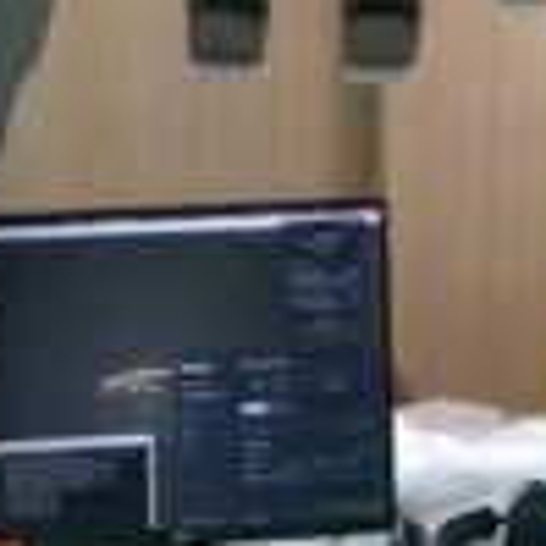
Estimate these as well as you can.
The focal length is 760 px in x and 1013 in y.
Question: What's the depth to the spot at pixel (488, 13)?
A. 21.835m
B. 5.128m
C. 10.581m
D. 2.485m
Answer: D

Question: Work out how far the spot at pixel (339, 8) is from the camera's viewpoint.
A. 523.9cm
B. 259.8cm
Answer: B

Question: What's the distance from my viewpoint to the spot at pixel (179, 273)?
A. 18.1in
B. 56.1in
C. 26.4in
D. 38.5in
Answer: D

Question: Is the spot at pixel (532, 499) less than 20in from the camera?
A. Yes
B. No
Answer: B

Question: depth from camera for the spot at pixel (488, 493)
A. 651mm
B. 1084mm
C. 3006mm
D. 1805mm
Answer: B

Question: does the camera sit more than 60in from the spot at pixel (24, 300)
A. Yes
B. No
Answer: B

